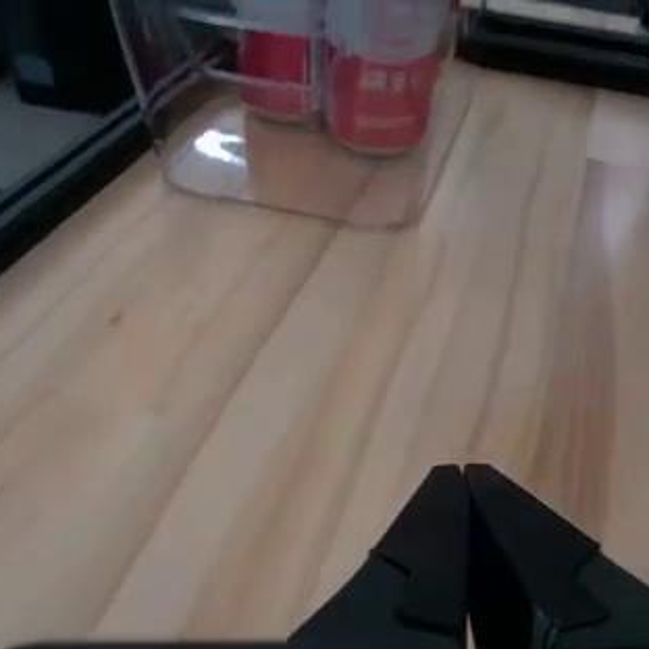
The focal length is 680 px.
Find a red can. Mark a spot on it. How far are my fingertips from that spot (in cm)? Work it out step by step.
Where the fingertips would meet: at (454, 499), depth ≈ 11.0 cm
Red can: at (390, 40), depth ≈ 35.3 cm
Ahead = object depth − fingertip depth = 35.3 − 11.0 = 24.3 cm
Right of the fingertips ≈ -1.1 cm
Down from the fingertips ≈ -19.8 cm
Straight-line distance = √(ahead² + right² + down²) = √(24.3² + (-1.1)² + (-19.8)²) = 31.4 cm
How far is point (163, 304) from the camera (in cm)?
30.1
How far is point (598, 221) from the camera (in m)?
0.374
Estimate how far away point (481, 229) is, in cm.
36.0
